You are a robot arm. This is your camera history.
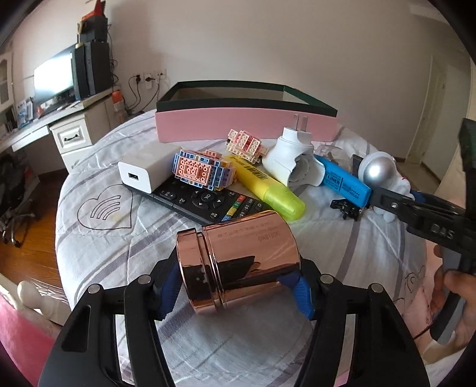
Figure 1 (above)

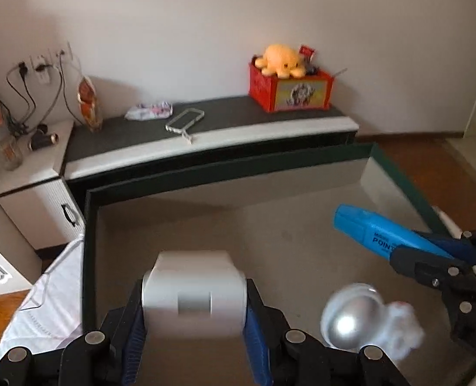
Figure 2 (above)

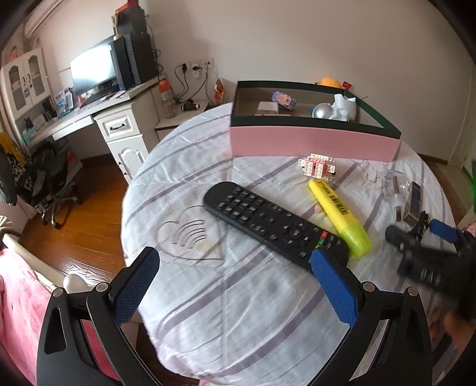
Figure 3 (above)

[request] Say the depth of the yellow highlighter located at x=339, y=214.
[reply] 15.4 centimeters.
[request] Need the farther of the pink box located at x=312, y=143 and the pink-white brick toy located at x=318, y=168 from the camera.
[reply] The pink box.
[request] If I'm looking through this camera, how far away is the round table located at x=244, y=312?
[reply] 11.4 centimeters.
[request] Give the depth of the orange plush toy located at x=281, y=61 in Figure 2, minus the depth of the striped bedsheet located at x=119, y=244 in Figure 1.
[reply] 82.8 centimeters.
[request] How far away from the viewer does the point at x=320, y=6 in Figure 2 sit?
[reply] 99.4 centimeters.
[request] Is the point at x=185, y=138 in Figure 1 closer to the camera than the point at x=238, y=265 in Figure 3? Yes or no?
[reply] No.
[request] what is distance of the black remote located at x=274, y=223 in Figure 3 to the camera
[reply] 15.6 centimeters.
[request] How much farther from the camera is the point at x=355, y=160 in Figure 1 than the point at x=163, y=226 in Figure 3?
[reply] 3.1 centimeters.
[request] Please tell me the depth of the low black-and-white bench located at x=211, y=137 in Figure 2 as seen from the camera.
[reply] 90.4 centimeters.
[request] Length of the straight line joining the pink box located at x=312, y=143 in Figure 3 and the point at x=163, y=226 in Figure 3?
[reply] 21.1 centimeters.
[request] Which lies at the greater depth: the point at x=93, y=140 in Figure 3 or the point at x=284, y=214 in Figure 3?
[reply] The point at x=93, y=140 in Figure 3.
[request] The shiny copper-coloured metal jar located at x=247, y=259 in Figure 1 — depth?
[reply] 8.1 centimeters.
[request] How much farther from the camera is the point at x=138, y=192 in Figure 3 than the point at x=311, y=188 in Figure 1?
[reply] 3.6 centimeters.
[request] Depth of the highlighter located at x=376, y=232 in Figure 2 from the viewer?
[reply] 15.5 centimeters.
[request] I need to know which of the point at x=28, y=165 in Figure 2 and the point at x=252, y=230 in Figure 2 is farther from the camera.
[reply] The point at x=28, y=165 in Figure 2.
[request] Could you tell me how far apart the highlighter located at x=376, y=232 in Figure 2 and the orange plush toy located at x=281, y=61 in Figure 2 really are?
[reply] 95.4 centimeters.
